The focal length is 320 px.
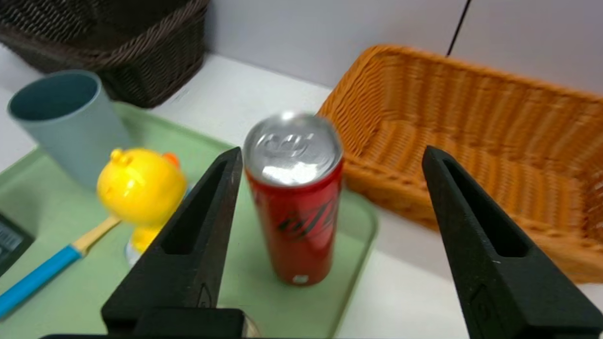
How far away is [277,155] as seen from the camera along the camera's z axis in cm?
16.9

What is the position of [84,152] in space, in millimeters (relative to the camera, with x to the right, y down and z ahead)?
(-193, -15, 283)

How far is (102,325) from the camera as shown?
24.9cm

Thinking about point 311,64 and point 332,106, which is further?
point 311,64

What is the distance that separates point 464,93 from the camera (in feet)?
1.131

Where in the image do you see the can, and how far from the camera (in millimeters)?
(293, 202), 168 millimeters

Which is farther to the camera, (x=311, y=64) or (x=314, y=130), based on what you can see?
(x=311, y=64)

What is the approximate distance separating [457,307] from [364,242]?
92mm

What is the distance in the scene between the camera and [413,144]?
0.370 metres

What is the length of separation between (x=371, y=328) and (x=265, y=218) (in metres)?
0.138

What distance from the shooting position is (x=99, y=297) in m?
0.263

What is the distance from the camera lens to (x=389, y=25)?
1.154 ft

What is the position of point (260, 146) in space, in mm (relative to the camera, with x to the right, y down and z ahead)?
(-22, -12, 172)

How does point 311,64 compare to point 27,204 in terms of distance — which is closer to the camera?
point 27,204

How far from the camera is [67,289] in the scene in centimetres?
26.6

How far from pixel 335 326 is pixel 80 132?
0.865 ft

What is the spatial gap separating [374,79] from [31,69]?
0.508 m

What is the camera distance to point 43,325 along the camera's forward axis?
0.249 metres
